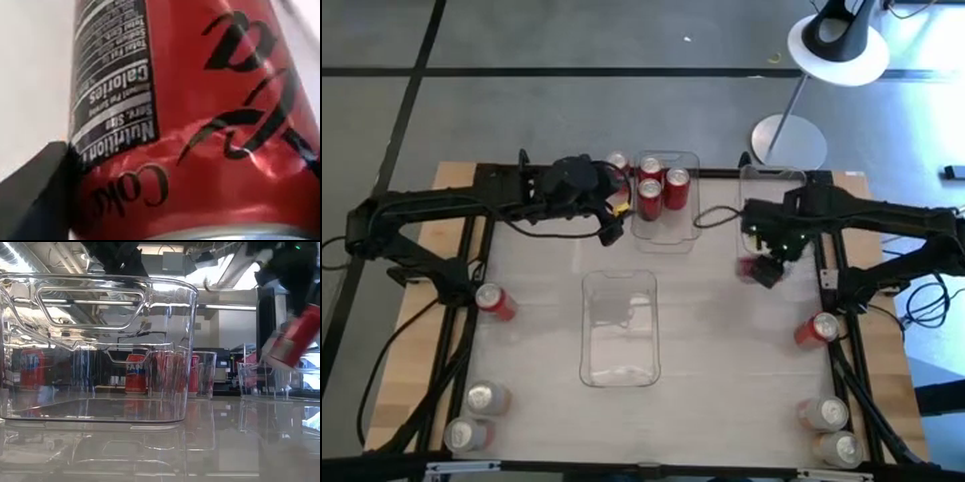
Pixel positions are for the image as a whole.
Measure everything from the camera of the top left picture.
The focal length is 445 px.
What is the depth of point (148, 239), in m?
0.08
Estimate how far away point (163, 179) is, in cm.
8.7
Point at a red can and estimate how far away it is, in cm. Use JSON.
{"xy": [189, 123], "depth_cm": 9.1}
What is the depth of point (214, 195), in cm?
8.4
